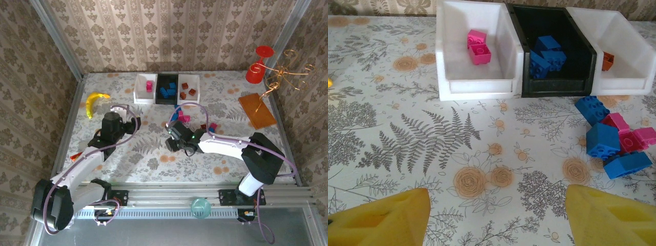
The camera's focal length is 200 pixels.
Query: am I lined up on the pink-holding white tray at [477, 91] to within 13 mm
Result: No.
Query: Suppose you drive the end effector forward by 300 mm. Would you still come up short of the pink-holding white tray at [477, 91]?
Result: No.
